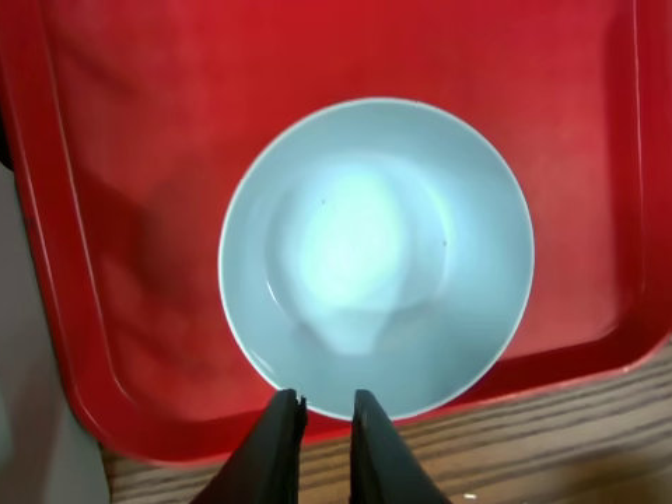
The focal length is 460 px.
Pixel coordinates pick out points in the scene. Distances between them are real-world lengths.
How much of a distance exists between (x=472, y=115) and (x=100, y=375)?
20.7 centimetres

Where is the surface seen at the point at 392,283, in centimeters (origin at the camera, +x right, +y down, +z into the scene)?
(2.7, 1.5, 21.6)

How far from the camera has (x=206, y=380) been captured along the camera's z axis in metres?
0.207

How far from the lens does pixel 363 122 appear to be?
0.172 metres

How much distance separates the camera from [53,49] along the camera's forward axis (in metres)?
0.182

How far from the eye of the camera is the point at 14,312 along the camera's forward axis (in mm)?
160

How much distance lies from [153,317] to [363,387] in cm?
9.7

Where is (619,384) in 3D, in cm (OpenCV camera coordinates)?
(15.7, 7.3, 25.1)

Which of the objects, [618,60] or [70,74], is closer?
[70,74]

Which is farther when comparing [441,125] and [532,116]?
[532,116]

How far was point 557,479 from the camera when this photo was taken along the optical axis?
0.251 m

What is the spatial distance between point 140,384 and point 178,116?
12.0 cm

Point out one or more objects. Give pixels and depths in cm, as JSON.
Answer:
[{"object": "light-blue bowl", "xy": [378, 259], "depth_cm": 21.4}]

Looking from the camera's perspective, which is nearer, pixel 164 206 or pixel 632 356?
pixel 164 206

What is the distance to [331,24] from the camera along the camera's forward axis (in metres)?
0.201

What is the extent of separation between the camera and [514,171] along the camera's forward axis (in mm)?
224

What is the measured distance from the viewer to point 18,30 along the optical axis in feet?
0.564

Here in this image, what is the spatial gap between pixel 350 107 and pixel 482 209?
0.235ft
